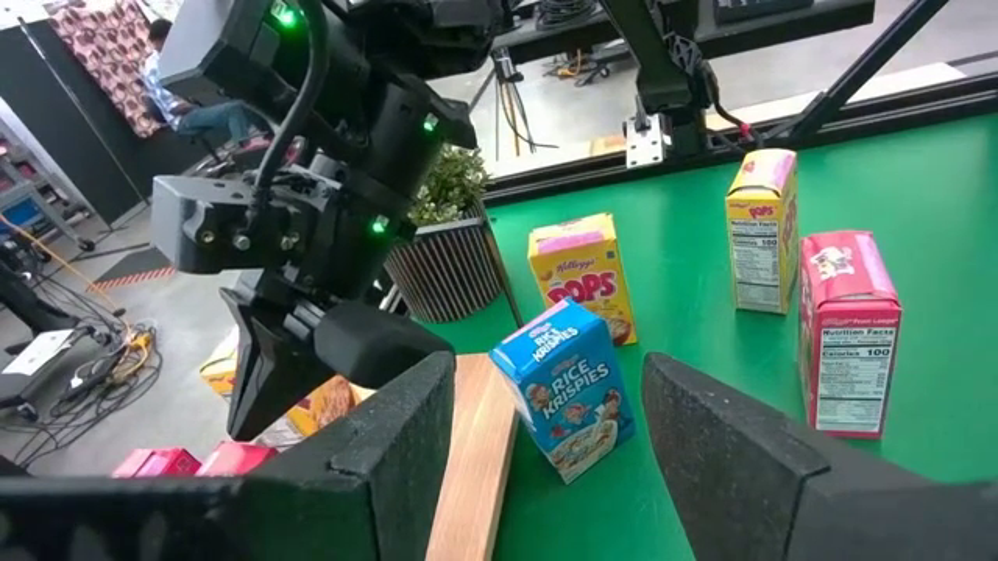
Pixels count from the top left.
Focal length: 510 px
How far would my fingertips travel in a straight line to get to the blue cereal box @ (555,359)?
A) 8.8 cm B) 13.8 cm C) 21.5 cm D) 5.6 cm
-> C) 21.5 cm
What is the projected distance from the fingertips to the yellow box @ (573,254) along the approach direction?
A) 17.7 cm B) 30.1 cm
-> B) 30.1 cm
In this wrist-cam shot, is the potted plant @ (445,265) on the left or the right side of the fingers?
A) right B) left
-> B) left
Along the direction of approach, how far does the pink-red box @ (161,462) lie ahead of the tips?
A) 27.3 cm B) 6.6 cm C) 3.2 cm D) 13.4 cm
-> D) 13.4 cm
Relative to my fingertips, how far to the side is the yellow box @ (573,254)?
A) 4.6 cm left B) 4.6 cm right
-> B) 4.6 cm right
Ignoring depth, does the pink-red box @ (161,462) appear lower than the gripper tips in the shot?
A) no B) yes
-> B) yes
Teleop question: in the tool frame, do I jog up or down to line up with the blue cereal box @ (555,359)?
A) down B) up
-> A) down
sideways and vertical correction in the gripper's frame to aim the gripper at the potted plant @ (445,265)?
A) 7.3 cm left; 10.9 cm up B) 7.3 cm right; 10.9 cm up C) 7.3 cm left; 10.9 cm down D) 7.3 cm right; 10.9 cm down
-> C) 7.3 cm left; 10.9 cm down
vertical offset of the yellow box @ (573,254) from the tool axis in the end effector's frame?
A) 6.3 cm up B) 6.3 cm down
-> B) 6.3 cm down
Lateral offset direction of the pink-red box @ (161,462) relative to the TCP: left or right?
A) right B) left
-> B) left
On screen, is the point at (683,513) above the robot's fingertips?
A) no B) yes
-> A) no
